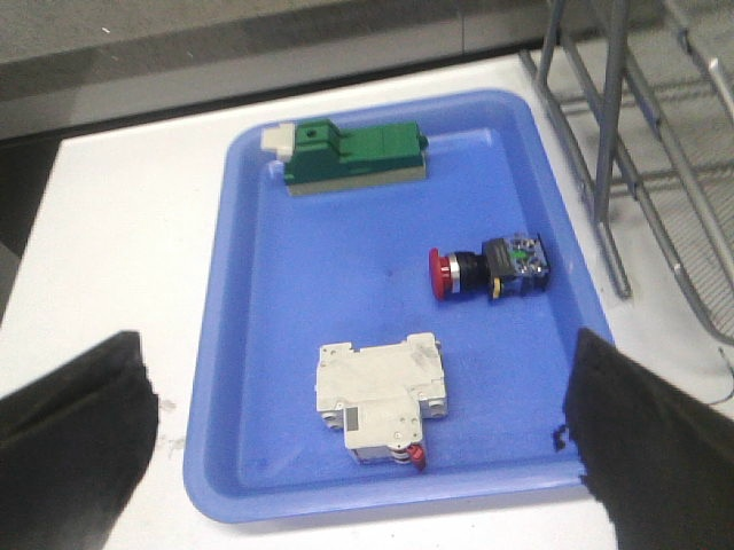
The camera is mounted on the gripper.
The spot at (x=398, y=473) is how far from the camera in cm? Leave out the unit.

32

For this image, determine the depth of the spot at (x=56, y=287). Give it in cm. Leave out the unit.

47

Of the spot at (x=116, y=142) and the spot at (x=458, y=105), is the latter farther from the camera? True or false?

false

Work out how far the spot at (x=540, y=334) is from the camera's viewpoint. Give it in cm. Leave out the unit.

37

